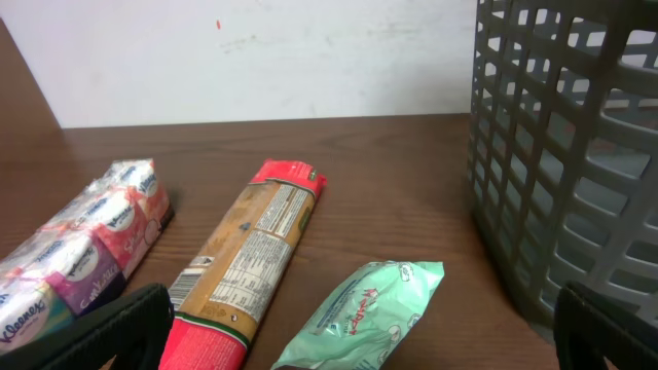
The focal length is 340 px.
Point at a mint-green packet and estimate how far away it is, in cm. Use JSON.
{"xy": [371, 307], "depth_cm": 22.7}
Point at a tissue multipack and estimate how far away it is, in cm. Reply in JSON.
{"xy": [83, 247], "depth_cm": 26.9}
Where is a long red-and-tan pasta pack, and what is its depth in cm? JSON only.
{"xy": [252, 256], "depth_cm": 29.5}
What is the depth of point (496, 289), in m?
0.290
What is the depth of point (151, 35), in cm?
54.4
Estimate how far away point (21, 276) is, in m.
0.239
